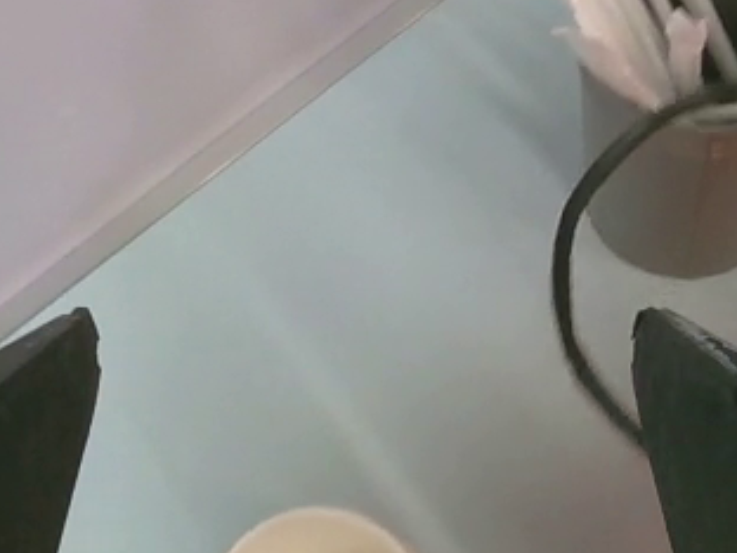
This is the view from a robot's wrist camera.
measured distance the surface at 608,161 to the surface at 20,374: 13.2 inches
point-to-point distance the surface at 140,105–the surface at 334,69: 5.2 inches
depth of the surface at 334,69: 23.9 inches
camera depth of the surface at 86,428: 5.7 inches
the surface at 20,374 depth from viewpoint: 4.6 inches
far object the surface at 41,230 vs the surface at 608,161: the surface at 41,230
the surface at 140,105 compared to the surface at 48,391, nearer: the surface at 48,391
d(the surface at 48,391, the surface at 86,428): 0.7 inches
